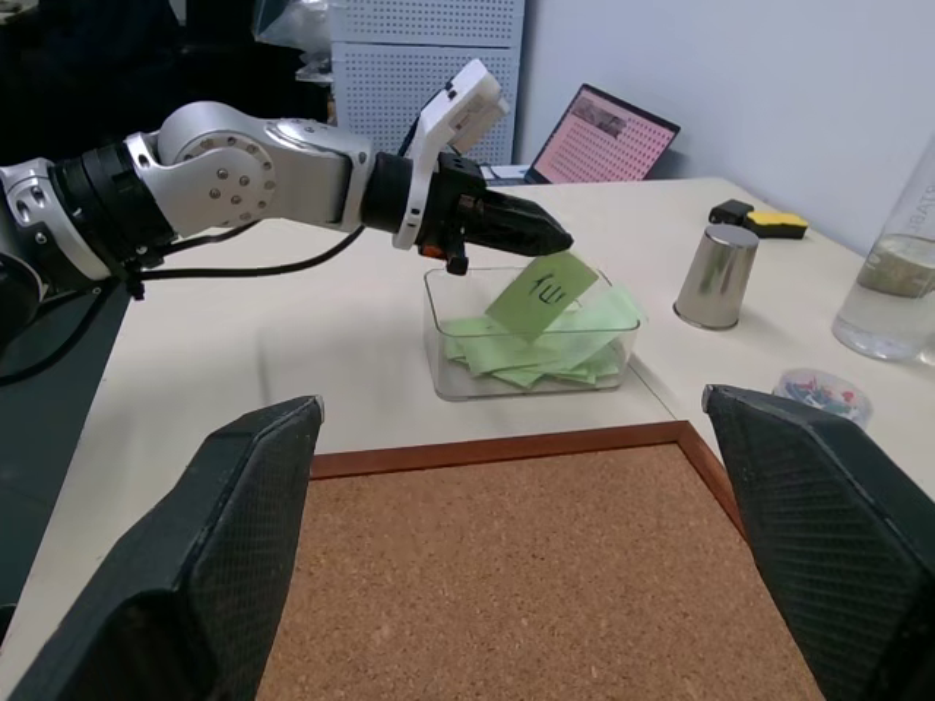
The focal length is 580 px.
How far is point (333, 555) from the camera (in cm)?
28.5
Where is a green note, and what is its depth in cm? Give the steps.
Position in the image: (552, 281)
Endpoints: (507, 328), (576, 259)
Span in the image = √((576 − 507)² + (328 − 259)²) = 98 px
Physical span ≈ 7.2 cm
Distance = focal length × physical span / span in the image = 580 × 7.2 / 98 = 42.6 cm
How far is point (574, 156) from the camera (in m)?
1.21
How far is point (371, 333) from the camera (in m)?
0.48
